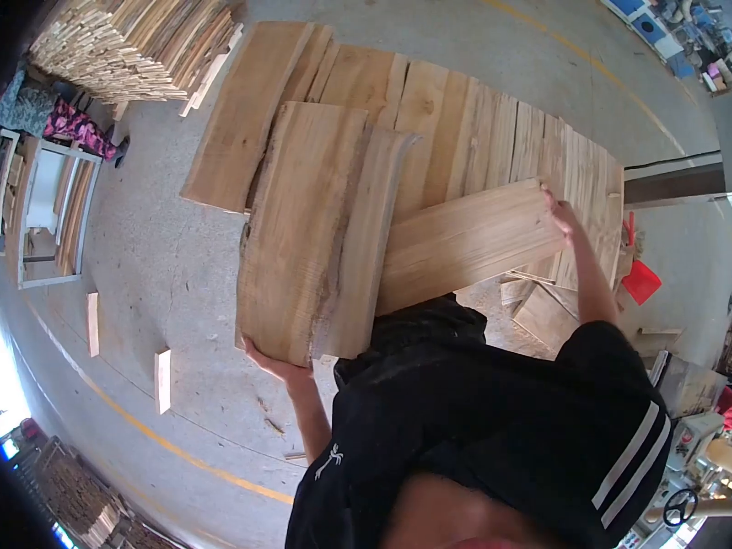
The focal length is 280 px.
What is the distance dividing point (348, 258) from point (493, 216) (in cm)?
31.0

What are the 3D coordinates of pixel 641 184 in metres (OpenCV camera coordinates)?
(1.483, -0.485, 0.906)

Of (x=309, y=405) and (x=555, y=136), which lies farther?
(x=555, y=136)

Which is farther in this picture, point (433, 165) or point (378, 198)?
point (433, 165)

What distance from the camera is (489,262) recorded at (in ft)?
1.79

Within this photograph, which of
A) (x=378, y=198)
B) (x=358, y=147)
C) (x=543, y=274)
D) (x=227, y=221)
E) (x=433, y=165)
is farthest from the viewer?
(x=227, y=221)

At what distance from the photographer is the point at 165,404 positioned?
1425 mm

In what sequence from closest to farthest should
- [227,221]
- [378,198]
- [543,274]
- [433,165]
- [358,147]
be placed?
[358,147] → [378,198] → [433,165] → [543,274] → [227,221]

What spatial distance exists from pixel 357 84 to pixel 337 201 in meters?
0.33

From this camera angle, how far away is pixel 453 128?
566mm

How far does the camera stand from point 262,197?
46.0 centimetres

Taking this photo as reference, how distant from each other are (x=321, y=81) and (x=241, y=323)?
555 millimetres

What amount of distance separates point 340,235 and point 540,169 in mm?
546

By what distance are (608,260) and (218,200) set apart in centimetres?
107.0

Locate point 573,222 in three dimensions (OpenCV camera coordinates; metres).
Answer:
(0.415, -0.103, 0.445)

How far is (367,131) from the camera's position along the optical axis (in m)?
0.47

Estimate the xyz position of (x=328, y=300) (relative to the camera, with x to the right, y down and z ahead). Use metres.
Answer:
(-0.070, 0.049, 0.524)

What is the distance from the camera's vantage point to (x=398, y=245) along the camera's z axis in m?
0.55

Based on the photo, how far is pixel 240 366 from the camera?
1.49 m

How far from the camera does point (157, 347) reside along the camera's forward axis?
1508mm

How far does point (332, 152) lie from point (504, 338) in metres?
1.42

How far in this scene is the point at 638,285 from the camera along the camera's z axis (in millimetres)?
1244
